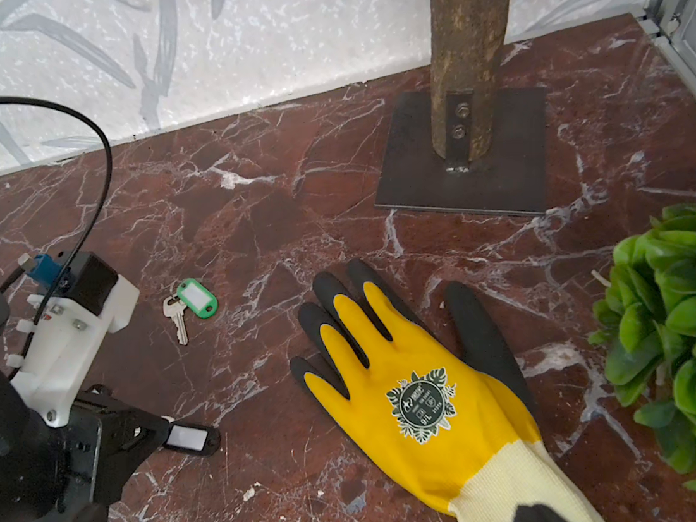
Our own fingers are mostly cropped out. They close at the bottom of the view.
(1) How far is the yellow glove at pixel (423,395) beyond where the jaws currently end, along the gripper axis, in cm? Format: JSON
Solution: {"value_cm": 15.8}
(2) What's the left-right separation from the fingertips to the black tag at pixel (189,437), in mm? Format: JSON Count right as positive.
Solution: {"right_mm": -91}
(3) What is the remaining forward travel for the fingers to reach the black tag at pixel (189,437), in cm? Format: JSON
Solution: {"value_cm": 17.6}
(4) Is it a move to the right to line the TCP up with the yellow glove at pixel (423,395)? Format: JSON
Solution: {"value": true}
